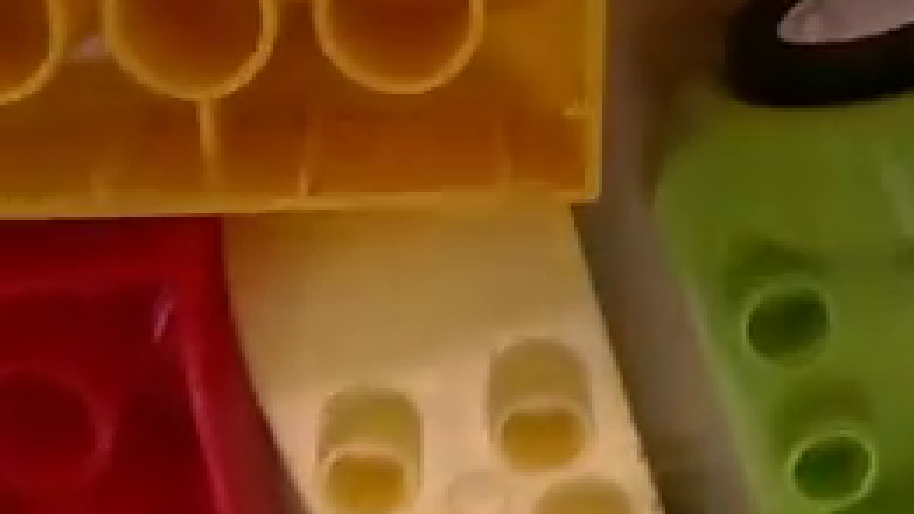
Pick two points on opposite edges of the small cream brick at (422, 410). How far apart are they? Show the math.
True size ≈ 3.2 cm
Edges: (282, 454), (611, 353)
Size in the image = √((611 − 282)² + (454 − 353)²) = 344 px
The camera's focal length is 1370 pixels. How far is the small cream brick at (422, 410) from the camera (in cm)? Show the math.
Distance = focal length × true size ÷ size in the image = 1370 × 3.2 ÷ 344 = 12.7 cm
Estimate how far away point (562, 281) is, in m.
0.124
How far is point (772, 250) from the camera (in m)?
0.119
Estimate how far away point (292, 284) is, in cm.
12.5
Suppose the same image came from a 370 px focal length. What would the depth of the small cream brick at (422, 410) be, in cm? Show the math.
Distance = focal length × true size ÷ size in the image = 370 × 3.2 ÷ 344 = 3.4 cm
